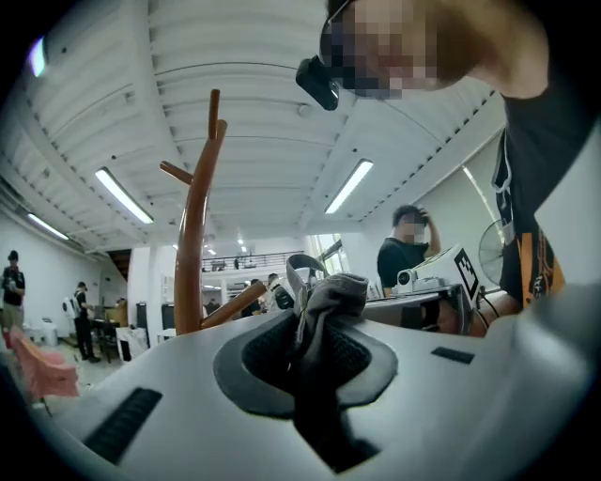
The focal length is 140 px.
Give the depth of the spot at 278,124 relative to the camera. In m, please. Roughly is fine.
1.3 metres

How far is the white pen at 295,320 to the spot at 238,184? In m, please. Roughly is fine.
I don't see a white pen.

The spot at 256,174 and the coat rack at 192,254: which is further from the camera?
the spot at 256,174

